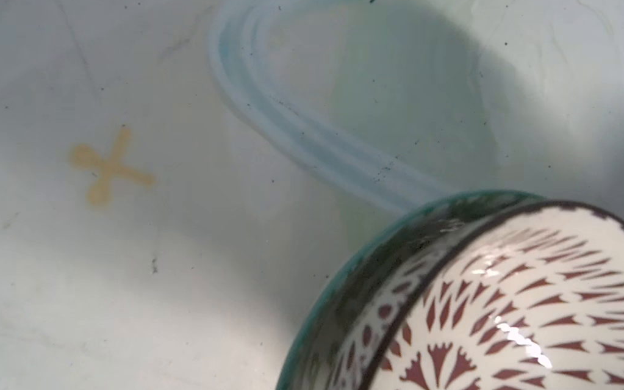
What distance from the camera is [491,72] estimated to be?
164mm

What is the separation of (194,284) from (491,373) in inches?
4.22

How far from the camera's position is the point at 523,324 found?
0.135m

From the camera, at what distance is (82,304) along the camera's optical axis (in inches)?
5.36

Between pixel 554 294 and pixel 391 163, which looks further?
pixel 391 163

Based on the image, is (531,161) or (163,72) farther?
(531,161)

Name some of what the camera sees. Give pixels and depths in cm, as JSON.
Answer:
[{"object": "black-and-white lattice bowl", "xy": [512, 361], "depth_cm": 13.8}]

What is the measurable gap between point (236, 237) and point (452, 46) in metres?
0.109

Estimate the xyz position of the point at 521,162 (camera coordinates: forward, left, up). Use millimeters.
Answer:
(170, -92, 13)

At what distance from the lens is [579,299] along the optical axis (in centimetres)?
12.3

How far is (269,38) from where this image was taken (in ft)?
0.470

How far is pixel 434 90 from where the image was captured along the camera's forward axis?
0.158m

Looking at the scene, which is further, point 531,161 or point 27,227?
point 531,161

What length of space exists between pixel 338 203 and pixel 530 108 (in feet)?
0.313

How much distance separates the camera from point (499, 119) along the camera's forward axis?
0.166 m

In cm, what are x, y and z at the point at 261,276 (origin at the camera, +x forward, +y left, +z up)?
(14.8, 1.6, -2.7)

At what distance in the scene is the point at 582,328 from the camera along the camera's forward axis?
4.93 inches

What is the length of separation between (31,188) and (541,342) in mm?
168
